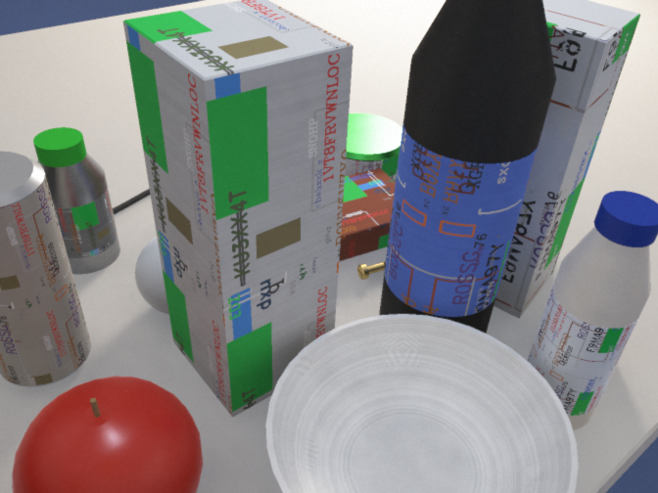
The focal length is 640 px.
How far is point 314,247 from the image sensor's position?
1.119 feet

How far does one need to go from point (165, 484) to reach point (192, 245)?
113 millimetres

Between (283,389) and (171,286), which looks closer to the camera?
(283,389)

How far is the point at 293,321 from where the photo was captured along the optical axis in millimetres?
364

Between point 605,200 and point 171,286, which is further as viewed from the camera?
point 171,286

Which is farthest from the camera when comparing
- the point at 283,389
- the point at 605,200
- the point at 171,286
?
the point at 171,286

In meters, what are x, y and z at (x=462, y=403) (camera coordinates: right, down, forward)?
(0.080, 0.094, 0.378)

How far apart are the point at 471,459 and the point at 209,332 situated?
16.3cm

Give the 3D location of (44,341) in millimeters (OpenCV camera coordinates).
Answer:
(-159, 54, 368)

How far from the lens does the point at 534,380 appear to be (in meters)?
0.354

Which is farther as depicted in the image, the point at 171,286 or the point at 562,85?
the point at 171,286

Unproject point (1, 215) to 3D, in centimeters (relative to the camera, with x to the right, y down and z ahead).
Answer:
(-15.6, -1.5, 31.4)

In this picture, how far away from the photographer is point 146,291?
412mm

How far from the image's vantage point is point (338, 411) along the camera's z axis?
0.370 m

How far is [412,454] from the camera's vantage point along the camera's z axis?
1.170 ft

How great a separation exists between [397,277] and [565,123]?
0.441 feet

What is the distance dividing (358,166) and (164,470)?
33.7 centimetres

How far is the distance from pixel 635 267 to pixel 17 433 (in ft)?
1.121

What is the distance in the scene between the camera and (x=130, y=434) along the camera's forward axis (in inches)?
11.02

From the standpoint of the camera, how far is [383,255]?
1.643 feet

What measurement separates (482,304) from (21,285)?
261 mm

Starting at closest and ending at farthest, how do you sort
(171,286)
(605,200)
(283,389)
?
(605,200)
(283,389)
(171,286)

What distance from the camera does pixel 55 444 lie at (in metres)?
0.276
